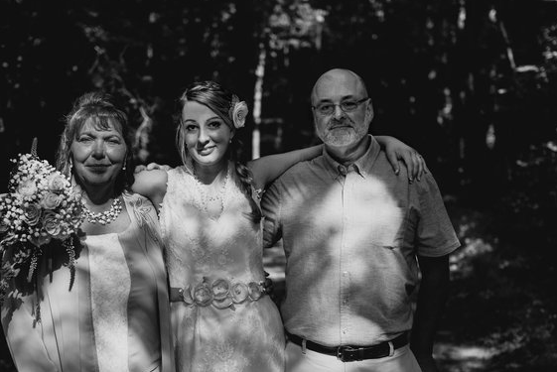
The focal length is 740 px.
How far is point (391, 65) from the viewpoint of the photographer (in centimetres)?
2905

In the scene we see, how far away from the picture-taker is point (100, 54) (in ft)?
40.0

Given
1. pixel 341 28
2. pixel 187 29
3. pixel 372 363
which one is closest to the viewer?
pixel 372 363

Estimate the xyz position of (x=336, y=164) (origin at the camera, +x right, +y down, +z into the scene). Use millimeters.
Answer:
(276, -103, 3542)

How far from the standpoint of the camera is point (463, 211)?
17672 millimetres

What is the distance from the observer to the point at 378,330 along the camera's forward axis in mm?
3360

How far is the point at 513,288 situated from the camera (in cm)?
1092

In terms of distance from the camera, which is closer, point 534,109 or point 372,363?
point 372,363

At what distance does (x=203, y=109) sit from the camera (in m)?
3.53

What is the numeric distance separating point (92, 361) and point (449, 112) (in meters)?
24.8

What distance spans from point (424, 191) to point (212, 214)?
1.02 meters

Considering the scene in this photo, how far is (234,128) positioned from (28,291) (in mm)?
1247

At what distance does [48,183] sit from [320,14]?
60.3 ft

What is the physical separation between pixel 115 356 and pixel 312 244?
3.42 ft

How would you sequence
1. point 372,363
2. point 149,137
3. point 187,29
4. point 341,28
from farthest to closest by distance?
1. point 341,28
2. point 187,29
3. point 149,137
4. point 372,363

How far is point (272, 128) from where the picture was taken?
33.8 meters

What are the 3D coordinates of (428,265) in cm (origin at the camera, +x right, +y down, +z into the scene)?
(73, 39, 356)

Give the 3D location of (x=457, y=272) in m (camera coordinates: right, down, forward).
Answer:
(3.27, 1.58, 13.36)

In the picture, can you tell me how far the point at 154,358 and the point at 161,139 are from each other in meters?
12.3

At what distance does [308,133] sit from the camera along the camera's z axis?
31603 mm

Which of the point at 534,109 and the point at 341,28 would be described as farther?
the point at 341,28

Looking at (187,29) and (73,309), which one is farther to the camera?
(187,29)

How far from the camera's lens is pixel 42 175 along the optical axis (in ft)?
11.1
